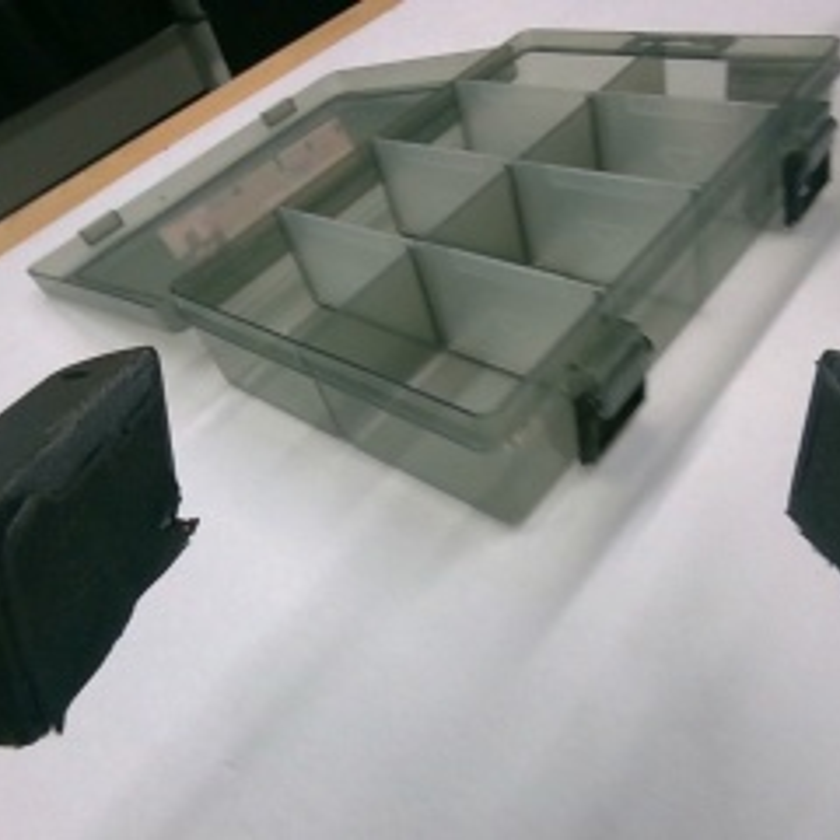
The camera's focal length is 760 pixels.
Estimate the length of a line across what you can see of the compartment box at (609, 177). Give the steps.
Physical span: about 21.2 cm
Opposite edges: (265, 397), (829, 38)
Span in the image = sqrt((829 - 265)^2 + (397 - 38)^2) = 669 px
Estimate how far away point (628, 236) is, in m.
0.229
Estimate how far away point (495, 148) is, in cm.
30.2
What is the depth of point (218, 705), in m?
0.178
